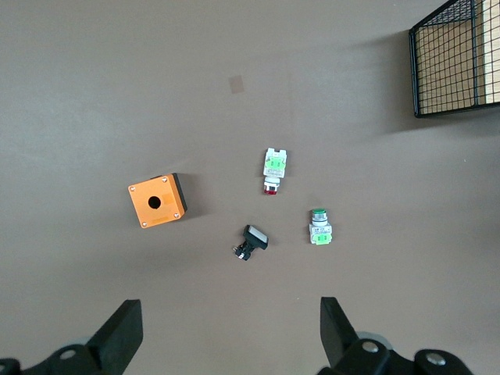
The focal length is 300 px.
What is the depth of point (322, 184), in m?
0.578
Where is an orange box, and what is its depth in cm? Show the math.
Location: (157, 197)
Edges: (151, 179), (165, 222)
Size in pixels = sqrt((165 - 151)^2 + (222 - 179)^2) = 45 px
Actual size: about 7.7 cm
Distance from the camera = focal length * actual size / size in pixels = 300 * 7.7 / 45 = 51.3 cm
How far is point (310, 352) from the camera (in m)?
0.634
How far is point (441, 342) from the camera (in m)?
0.634
